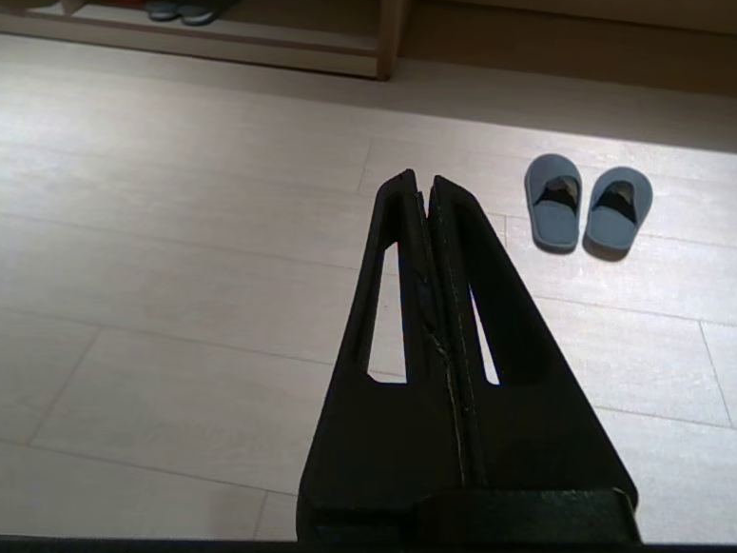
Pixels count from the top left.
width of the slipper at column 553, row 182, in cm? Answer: Close to 9.6 cm.
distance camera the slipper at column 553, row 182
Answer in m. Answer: I'd say 1.169 m.
